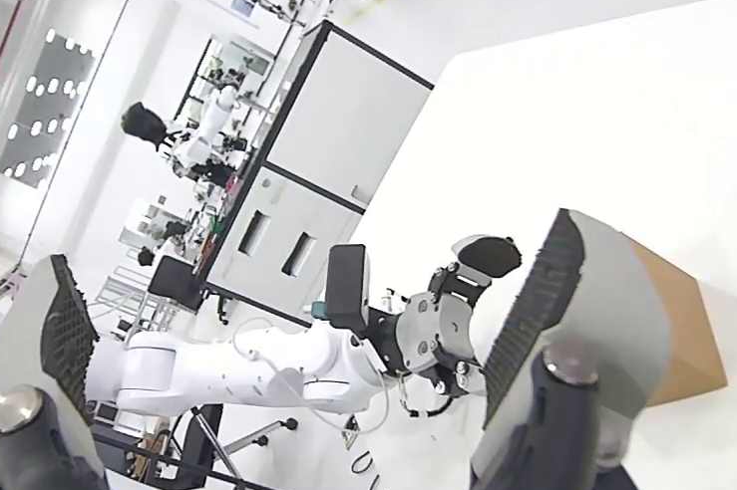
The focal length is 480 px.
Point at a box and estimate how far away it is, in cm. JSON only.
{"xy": [695, 369], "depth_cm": 27.6}
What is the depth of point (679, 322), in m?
0.29
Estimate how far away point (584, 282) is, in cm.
8.6
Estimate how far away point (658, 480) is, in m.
0.29
